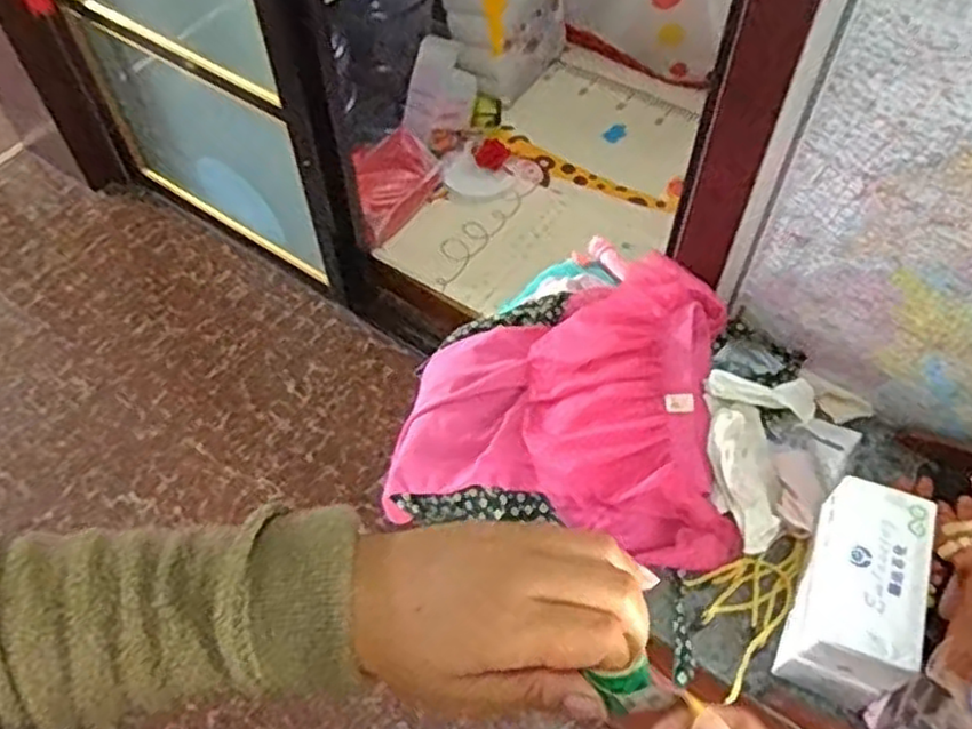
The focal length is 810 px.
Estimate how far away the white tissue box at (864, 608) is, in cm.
83.5
